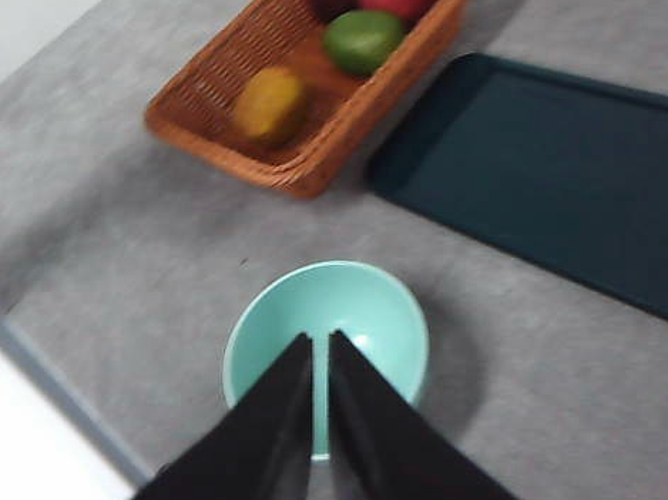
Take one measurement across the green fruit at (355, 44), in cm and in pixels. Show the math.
Physical span ≈ 6.0 cm
Edges: (336, 64), (388, 11)
Span in the image = √((388 - 336)² + (64 - 11)²) = 74 px
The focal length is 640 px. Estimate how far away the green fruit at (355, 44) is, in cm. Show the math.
Depth = focal length · physical span / span in the image = 640 · 6.0 / 74 = 51.9 cm
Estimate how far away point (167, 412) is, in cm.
43.2
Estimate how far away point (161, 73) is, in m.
0.690
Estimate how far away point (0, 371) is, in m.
0.501
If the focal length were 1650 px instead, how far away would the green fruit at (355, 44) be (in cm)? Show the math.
Depth = focal length · physical span / span in the image = 1650 · 6.0 / 74 = 133.8 cm
